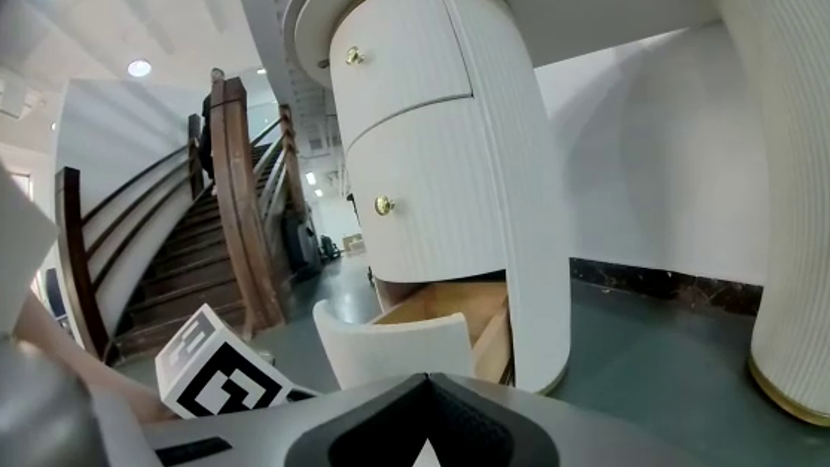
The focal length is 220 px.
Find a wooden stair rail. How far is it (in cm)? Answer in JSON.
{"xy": [250, 258], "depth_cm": 96.9}
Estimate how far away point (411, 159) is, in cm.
26.8
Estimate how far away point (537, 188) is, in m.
0.29
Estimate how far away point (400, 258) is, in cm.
31.5
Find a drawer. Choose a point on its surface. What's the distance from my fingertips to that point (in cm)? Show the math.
Where the fingertips would meet: pixel (420, 365), depth ~ 10.7 cm
Drawer: pixel (426, 158), depth ~ 26.3 cm
Forward = object depth - fingertip depth = 26.3 - 10.7 = 15.6 cm
Right of the fingertips ~ -0.3 cm
Down from the fingertips ~ -18.0 cm
Distance = sqrt(forward**2 + right**2 + down**2) = sqrt(15.6**2 + (-0.3)**2 + (-18.0)**2) = 23.8 cm
